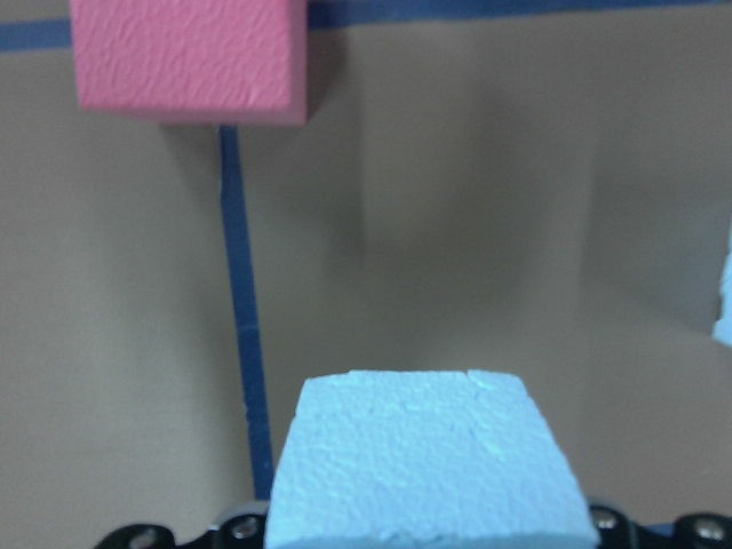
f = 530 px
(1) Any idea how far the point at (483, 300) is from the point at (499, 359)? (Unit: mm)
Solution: 31
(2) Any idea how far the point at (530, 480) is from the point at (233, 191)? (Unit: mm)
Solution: 175
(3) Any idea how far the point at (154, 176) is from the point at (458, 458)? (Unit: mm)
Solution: 182
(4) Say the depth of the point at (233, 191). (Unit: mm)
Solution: 234
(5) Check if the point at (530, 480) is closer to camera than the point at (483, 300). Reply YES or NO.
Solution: YES
